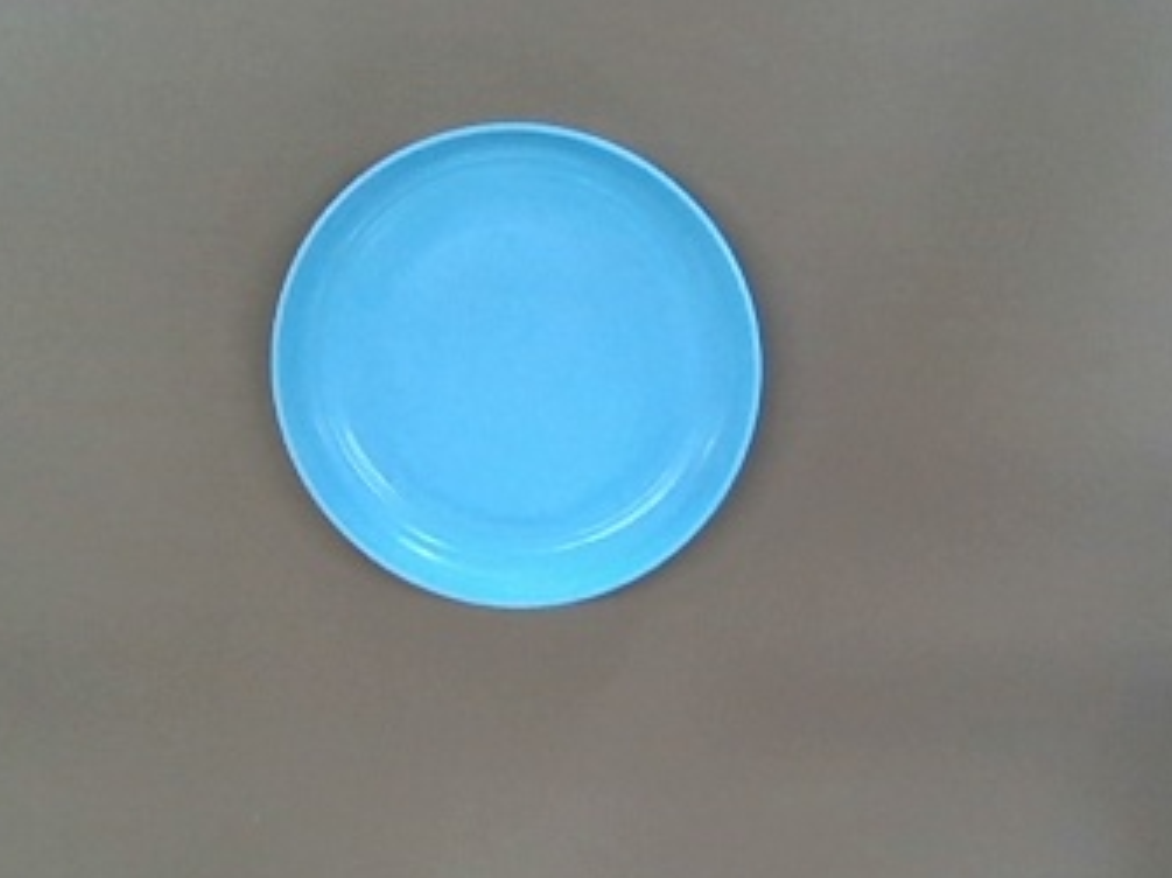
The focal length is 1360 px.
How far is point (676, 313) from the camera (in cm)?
56.0
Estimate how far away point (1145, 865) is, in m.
0.633
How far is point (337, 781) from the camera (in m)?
0.627
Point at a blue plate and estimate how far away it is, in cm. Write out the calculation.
Location: (519, 355)
Opposite edges: (274, 365), (760, 365)
Size in the image = 760 - 274 = 486 px
Physical size ≈ 20.0 cm
Depth = focal length * physical size / size in the image = 1360 * 20.0 / 486 = 56.0 cm
